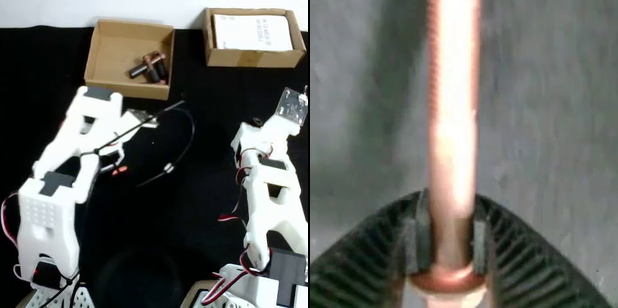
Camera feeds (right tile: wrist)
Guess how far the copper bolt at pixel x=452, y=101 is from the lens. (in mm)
103 mm.
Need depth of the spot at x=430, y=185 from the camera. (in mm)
117 mm.
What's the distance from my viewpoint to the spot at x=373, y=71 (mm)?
105 mm.
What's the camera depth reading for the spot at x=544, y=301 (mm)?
93 mm.
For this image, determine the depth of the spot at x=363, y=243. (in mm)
107 mm.
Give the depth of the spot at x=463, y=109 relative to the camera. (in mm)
104 mm.
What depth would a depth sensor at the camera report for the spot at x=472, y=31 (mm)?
97 mm.
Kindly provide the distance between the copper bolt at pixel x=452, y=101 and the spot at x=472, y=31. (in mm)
14 mm.
